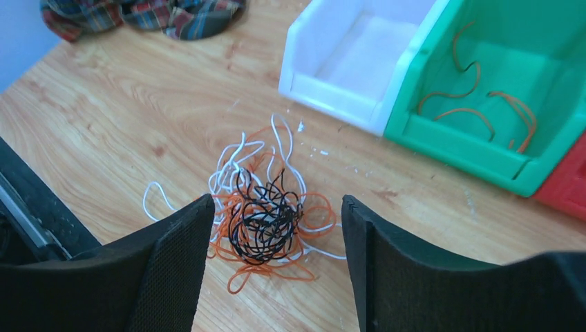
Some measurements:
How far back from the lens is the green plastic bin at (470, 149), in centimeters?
Roughly 23.6 cm.

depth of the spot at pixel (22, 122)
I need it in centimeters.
Roughly 43.8 cm from the viewpoint.

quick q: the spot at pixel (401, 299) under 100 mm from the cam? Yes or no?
yes

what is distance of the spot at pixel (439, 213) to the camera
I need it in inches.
10.2 in from the camera.

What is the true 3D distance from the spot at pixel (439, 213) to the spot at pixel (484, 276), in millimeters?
Close to 239 mm.

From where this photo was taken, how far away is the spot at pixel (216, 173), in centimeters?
The depth is 32.5 cm.

